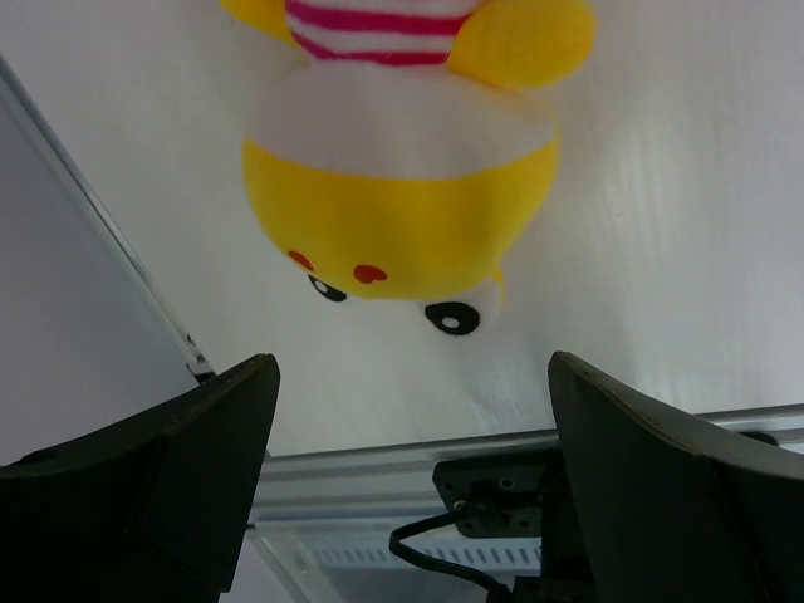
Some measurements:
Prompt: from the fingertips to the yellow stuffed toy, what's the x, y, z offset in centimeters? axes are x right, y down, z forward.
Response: -0.4, -6.2, 0.0

